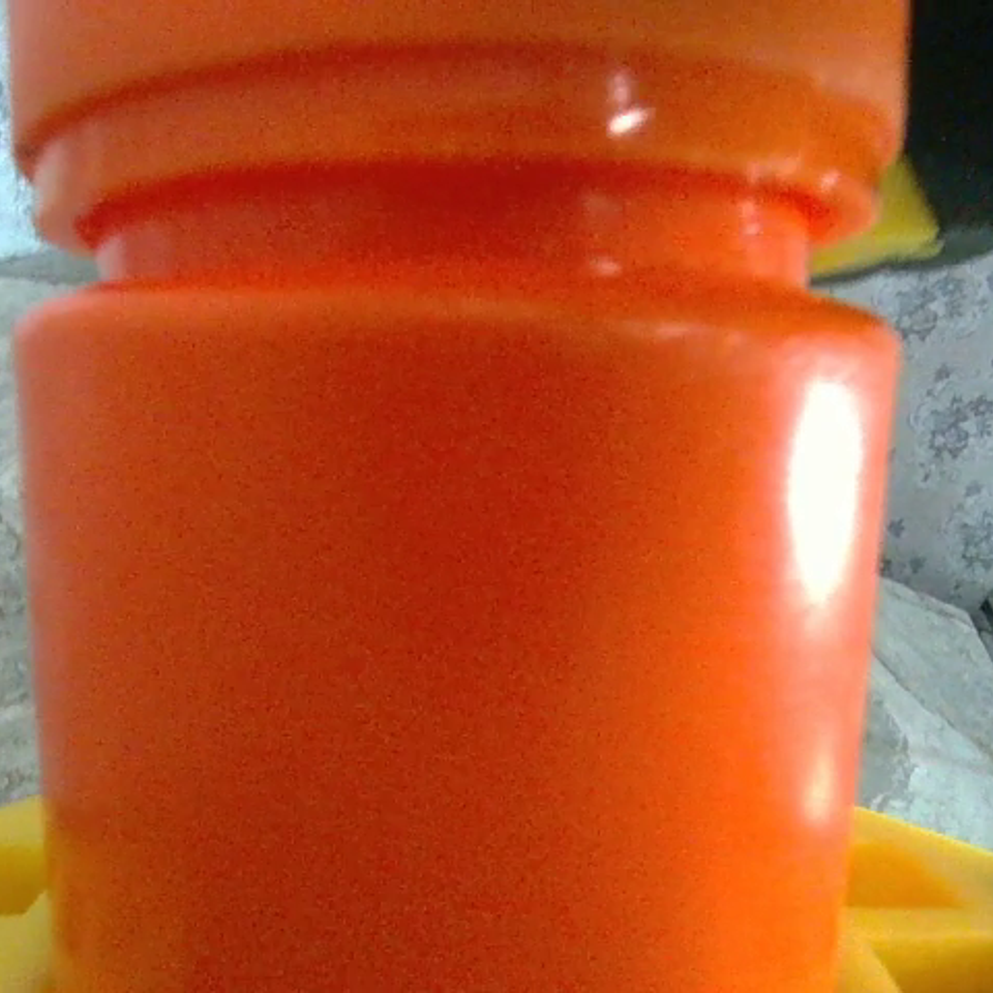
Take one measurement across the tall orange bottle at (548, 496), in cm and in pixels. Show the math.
Actual size ≈ 5.1 cm
Endpoints: (25, 496), (880, 496)
Apparent size = 880 − 25 = 855 px
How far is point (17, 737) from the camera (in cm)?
24.9
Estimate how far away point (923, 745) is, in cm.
38.1
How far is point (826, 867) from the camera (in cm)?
5.0
